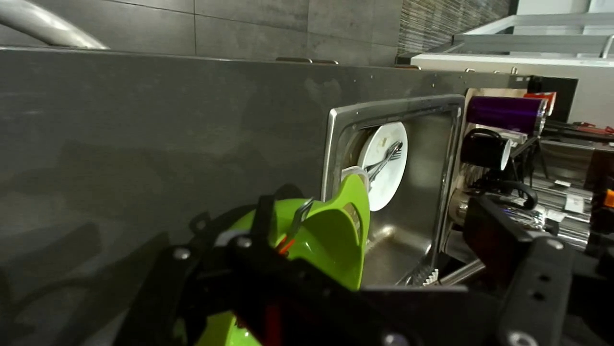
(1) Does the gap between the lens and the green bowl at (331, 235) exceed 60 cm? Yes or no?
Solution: No.
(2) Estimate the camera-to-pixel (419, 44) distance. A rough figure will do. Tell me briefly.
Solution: That's 260 cm.
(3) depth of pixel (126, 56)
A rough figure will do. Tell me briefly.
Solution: That's 23 cm.
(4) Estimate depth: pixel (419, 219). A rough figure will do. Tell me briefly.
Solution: Somewhere near 92 cm.
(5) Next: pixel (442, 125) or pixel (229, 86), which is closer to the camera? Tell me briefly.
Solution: The closer one is pixel (229, 86).
